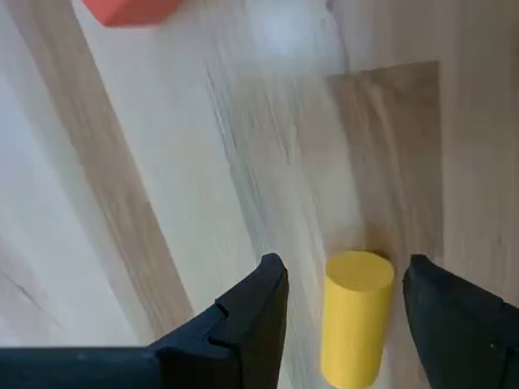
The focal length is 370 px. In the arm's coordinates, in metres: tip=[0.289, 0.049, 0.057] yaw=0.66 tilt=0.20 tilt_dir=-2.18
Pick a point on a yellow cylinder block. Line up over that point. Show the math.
Yellow cylinder block: at (355, 319)
Going straight down, the gripper lands at: (358, 205)
Offset right in the image ≈ 0.003 m
Offset up in the image ≈ -0.039 m
Image right, in the arm's axes = (cos(yaw), sin(yaw)) = (cos(0.66), sin(0.66)) = (0.790, 0.613)
Image up, in the arm's axes = (-sin(yaw), cos(yaw)) = (-0.613, 0.790)
Move = offset right * image right + offset up * image up = 0.003 * (0.790, 0.613) + (-0.039) * (-0.613, 0.790) = (0.026, -0.029) m
Goal = tip + move = (0.289, 0.049) + (0.026, -0.029) = (0.315, 0.020) m
Length of the move = sqrt(0.026^2 + (-0.029)^2) = 0.039 m
Lined up before moving (within 0.02 m)? 0.039 >= 0.02, so no
